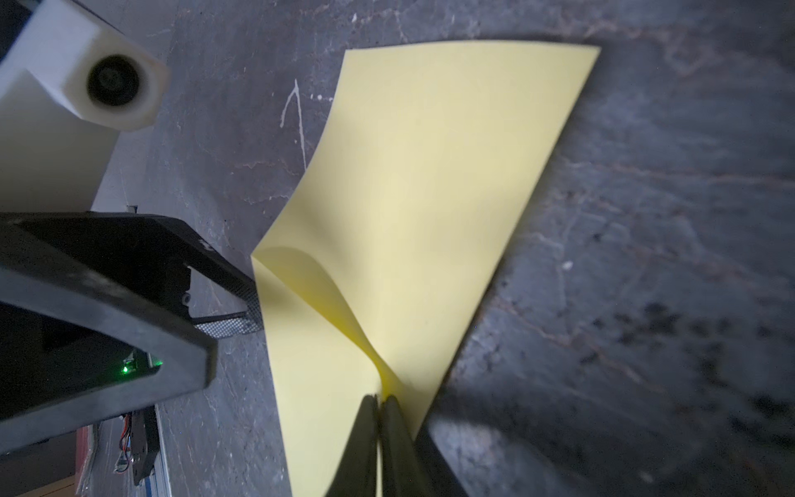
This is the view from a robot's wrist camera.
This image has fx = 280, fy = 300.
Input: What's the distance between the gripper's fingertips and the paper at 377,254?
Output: ~4.9 cm
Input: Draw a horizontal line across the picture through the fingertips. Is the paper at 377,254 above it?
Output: yes
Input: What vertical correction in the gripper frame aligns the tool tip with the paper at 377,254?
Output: up 4.0 cm
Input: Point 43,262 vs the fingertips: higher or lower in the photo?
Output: higher
